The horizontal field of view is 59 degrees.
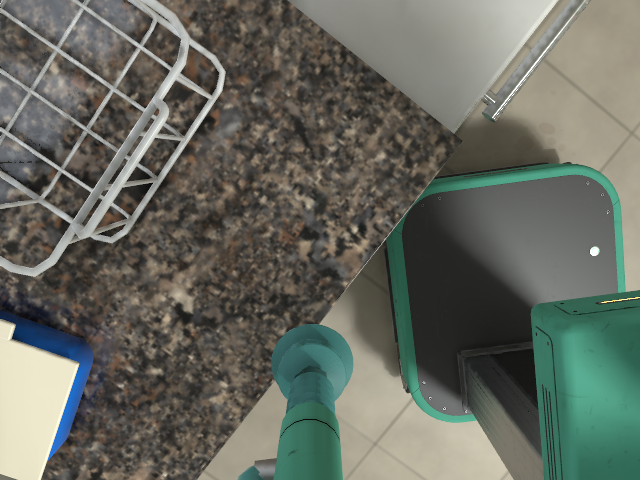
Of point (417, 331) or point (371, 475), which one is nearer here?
point (417, 331)

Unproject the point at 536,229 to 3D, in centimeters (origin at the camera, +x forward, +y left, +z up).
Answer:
(119.8, -46.0, 2.2)

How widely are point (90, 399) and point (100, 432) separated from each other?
0.036 meters

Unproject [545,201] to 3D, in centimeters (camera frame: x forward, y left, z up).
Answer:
(118.9, -47.6, 8.1)

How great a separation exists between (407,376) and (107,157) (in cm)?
91.1

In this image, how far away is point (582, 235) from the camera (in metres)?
1.201

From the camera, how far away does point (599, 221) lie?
1.197 m

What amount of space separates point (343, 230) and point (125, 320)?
229 millimetres

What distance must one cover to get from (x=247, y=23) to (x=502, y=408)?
30.68 inches

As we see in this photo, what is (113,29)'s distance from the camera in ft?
1.653

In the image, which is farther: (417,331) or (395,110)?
(417,331)

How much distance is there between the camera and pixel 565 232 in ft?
3.936

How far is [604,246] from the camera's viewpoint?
47.45 inches

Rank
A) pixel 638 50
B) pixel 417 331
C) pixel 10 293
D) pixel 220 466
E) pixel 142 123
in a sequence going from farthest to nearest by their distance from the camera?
pixel 220 466
pixel 638 50
pixel 417 331
pixel 10 293
pixel 142 123

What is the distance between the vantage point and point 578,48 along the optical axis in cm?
139.7

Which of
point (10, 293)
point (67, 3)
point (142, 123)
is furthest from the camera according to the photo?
point (10, 293)

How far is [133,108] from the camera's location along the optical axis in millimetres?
519

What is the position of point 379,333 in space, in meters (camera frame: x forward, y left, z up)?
(1.497, -0.158, -0.249)

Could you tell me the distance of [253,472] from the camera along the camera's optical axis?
147 millimetres

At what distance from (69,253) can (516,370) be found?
893 millimetres

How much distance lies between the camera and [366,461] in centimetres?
155.1

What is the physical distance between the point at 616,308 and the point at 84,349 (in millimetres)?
497

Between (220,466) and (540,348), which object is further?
(220,466)
